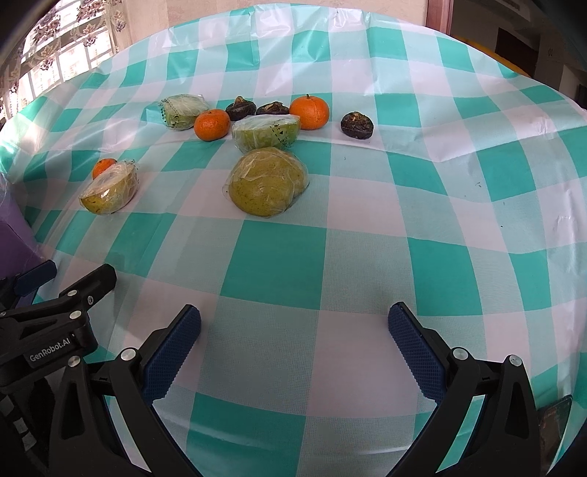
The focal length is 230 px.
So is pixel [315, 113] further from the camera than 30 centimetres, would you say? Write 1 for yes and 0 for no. 0
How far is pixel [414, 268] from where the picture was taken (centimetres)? 13.0 centimetres
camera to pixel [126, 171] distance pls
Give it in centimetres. 15.4 centimetres
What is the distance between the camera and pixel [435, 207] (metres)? 0.162 metres
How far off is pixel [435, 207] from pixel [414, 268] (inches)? 2.8 inches
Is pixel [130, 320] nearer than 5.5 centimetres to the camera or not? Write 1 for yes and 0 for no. 0
